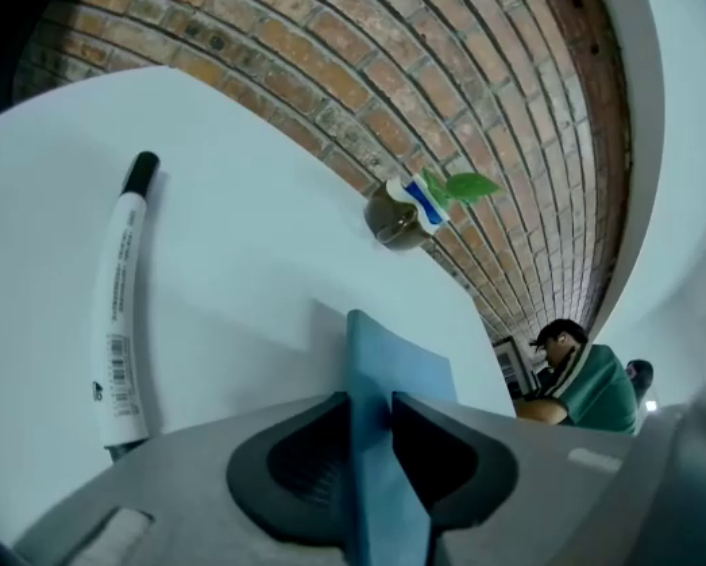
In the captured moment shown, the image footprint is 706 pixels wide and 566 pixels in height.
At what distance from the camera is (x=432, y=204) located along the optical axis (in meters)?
0.222

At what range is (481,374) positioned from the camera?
0.288 meters

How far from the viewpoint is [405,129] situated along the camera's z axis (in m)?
0.328

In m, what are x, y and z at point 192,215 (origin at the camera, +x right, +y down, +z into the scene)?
(-0.095, -0.040, 0.104)

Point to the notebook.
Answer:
(406, 364)

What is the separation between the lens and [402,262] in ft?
0.948

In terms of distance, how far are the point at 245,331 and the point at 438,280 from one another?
357 millimetres

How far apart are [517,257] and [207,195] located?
793mm

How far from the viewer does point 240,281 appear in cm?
10.8

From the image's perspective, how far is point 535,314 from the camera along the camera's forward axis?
0.871 meters

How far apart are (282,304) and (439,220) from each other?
0.707ft

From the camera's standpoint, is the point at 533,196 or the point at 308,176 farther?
the point at 533,196

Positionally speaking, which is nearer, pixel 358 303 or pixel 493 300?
pixel 358 303

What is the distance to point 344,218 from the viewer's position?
235 millimetres

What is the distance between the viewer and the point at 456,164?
370 mm

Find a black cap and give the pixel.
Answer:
[143,173]

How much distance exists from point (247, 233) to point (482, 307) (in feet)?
3.042

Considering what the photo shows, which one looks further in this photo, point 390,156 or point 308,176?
point 390,156

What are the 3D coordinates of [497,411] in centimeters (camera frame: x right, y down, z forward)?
(24.5, 22.2, 26.1)
